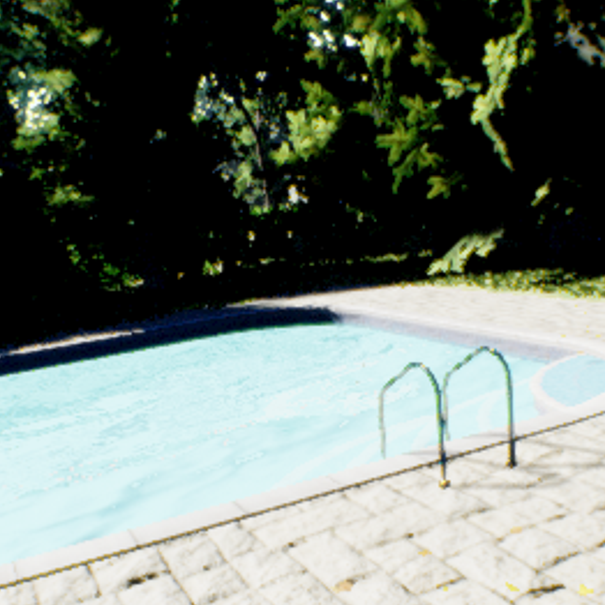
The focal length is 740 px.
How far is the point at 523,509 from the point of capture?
512cm

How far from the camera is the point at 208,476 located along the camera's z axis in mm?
12400

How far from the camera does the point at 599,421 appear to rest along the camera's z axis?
6.83 meters

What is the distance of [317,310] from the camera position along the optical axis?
619 inches

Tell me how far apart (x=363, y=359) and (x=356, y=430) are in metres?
1.98

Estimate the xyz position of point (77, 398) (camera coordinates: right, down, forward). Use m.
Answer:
(-4.57, 2.02, 14.64)

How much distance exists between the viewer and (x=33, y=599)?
14.7 ft

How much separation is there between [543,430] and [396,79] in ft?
40.4

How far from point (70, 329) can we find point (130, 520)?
6.75 metres

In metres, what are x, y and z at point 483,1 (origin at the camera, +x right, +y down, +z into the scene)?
(3.67, -6.01, 16.25)

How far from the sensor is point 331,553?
4.74 meters

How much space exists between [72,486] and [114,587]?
906cm

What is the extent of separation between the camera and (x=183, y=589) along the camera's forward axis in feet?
14.5

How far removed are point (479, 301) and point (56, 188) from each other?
44.0 feet

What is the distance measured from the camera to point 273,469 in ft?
40.2

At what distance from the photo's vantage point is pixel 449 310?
1377 centimetres

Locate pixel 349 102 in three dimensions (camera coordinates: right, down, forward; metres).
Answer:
(1.25, -5.32, 21.39)
